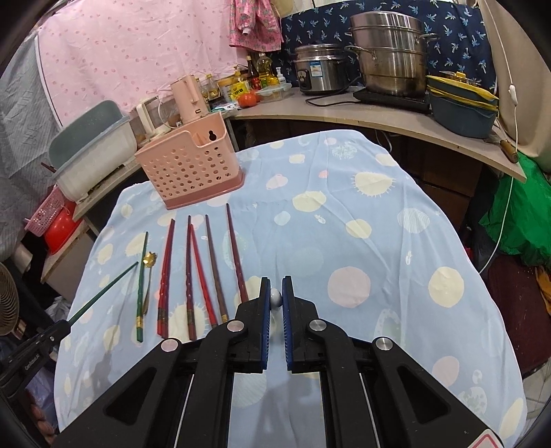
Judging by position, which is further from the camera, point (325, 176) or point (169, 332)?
point (325, 176)

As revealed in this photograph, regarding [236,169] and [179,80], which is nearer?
[236,169]

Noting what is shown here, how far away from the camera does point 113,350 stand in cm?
20.0

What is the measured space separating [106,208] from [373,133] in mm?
945

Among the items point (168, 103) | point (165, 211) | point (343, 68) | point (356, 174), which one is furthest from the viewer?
point (168, 103)

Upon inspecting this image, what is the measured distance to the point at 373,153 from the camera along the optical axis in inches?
14.33

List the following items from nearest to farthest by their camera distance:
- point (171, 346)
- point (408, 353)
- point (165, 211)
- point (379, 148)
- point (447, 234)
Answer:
point (171, 346)
point (408, 353)
point (447, 234)
point (379, 148)
point (165, 211)

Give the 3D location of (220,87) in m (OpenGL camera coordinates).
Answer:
(-0.323, 0.818, -0.980)

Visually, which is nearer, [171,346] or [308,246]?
[171,346]

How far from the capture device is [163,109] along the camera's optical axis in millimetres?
877

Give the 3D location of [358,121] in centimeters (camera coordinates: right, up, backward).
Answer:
(22.4, 30.4, -50.3)

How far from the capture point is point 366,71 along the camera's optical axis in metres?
0.544

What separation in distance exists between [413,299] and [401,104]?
0.664 meters

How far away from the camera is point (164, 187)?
38.9 cm

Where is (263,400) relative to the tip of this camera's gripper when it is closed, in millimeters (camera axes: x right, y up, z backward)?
(-13, -110, -14)

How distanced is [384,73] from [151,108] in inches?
38.29

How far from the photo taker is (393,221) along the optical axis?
24.8 cm

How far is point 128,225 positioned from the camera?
1.379 ft

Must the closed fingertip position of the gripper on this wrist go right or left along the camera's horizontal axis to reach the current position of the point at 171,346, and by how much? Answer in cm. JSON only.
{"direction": "left", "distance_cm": 3.6}

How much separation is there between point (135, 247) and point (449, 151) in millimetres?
814

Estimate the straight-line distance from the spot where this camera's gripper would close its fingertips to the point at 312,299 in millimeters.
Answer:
95

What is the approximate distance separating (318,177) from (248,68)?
1.123 meters

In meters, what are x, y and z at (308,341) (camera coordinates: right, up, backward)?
(0.011, -0.038, -0.067)

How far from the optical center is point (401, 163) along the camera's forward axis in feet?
1.916

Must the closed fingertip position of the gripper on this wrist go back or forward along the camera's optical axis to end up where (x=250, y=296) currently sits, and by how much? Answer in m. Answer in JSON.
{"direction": "forward", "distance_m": 0.102}

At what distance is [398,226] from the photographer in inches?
9.45

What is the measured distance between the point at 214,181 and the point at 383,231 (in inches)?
12.09
